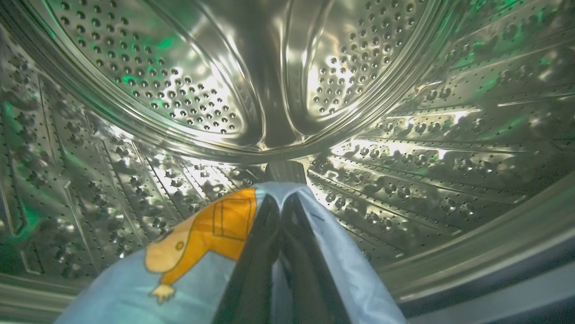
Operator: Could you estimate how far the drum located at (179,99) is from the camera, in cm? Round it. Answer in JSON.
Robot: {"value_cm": 33}
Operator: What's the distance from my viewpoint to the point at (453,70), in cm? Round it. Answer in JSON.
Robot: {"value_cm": 25}
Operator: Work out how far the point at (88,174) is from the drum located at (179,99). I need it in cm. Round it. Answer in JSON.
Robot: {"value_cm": 15}
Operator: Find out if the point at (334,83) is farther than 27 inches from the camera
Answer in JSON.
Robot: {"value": false}
